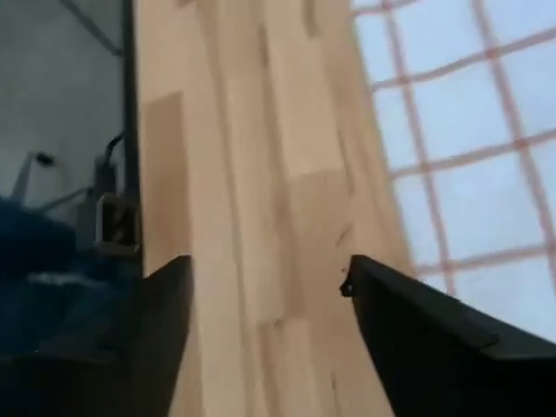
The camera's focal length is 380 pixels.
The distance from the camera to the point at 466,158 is 25.4 centimetres.
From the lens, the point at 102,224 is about 28.2 centimetres away.
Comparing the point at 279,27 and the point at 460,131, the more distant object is the point at 279,27.
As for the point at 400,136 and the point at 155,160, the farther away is the point at 155,160.
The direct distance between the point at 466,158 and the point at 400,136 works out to 4.4 centimetres.
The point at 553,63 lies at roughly 24.9 centimetres from the camera.
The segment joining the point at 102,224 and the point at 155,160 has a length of 8.3 centimetres.
